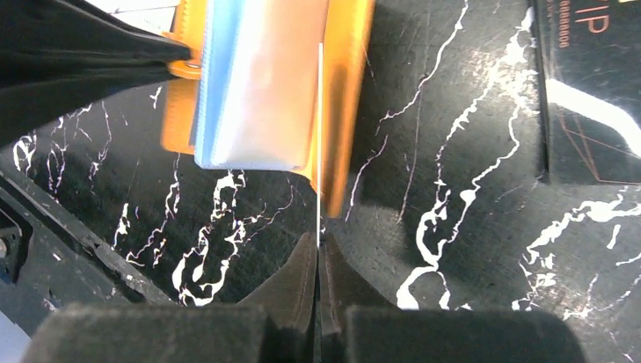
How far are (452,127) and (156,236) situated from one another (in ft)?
0.729

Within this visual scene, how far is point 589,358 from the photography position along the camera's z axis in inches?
6.90

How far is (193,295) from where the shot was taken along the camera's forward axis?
0.276 metres

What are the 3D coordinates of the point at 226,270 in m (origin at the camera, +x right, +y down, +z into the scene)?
(-0.065, 0.061, 0.260)

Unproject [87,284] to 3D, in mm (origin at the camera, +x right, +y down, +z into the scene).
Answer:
(-206, 91, 333)

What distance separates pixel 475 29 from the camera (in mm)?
181

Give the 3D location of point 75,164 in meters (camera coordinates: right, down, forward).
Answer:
(-0.202, -0.014, 0.314)

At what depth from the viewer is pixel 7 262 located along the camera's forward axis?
36.7cm

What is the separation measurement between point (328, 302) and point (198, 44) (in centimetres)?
15.3

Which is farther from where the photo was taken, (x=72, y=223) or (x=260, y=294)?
(x=72, y=223)

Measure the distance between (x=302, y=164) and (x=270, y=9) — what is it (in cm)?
7.0

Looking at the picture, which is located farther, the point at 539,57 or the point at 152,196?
the point at 152,196

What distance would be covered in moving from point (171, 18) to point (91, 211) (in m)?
0.177

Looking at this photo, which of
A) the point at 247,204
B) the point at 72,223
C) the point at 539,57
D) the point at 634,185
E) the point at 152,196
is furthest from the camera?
the point at 72,223

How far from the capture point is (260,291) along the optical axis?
0.088 metres

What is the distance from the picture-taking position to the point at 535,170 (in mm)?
177

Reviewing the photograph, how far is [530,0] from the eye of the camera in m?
0.170

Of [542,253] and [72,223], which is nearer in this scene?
[542,253]

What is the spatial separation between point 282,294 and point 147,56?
129 mm

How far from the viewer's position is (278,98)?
0.567 feet

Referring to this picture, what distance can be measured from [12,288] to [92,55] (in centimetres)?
35.9

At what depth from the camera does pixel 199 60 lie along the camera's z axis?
184 millimetres

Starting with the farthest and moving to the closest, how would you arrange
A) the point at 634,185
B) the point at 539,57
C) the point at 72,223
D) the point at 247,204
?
the point at 72,223 → the point at 247,204 → the point at 539,57 → the point at 634,185
